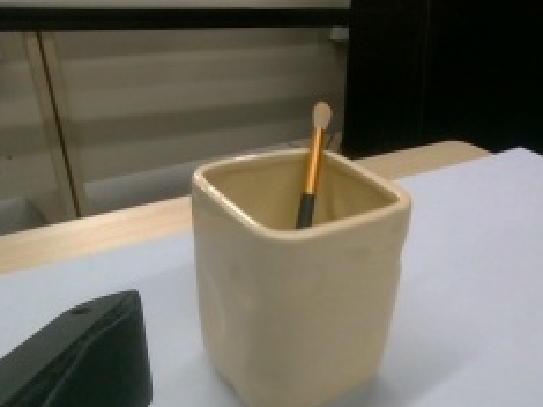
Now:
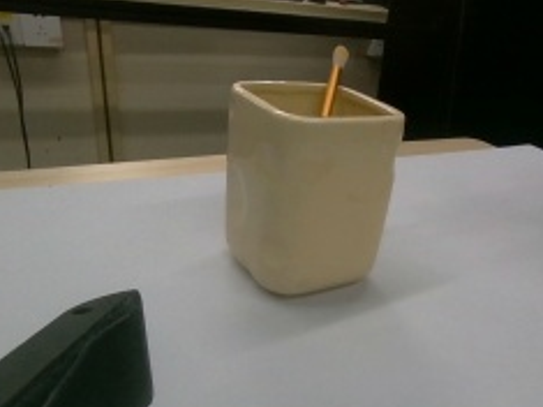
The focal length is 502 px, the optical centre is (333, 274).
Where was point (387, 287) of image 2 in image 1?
[399, 382]
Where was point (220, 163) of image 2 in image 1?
[186, 207]
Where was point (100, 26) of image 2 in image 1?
[40, 34]
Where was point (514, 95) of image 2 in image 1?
[488, 76]
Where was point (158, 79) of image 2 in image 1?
[110, 84]
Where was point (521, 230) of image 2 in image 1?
[532, 270]
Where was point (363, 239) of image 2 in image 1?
[369, 341]
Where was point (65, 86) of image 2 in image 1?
[9, 101]
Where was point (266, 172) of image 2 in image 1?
[246, 293]
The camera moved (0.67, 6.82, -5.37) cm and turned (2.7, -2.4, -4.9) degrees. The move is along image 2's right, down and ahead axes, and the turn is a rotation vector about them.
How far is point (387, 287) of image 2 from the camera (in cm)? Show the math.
Same point in image 1: (399, 382)
Lens distortion: small
Without the rotation = (399, 382) rotated by (-2.7, 2.4, 4.9) degrees = (411, 414)
Disparity in y = 414 - 287 = 127 px
Pixels from centre = 414 - 274 = 140 px
Depth = (focal length * move down - pixels from centre * move ahead) / disparity = (502 * 6.82 - 140 * (-5.37)) / 127 = (3423.64 - (-751.8)) / 127 = 4175.44 / 127 = 32.9 cm
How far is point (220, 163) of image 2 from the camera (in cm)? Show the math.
Same point in image 1: (186, 207)
Lens distortion: small
Without the rotation = (186, 207) rotated by (-2.7, 2.4, 4.9) degrees = (214, 220)
Disparity in y = 220 - 163 = 57 px
Pixels from centre = 220 - 274 = -54 px
Depth = (focal length * move down - pixels from centre * move ahead) / disparity = (502 * 6.82 - (-54) * (-5.37)) / 57 = (3423.64 - 289.98) / 57 = 3133.66 / 57 = 55.0 cm
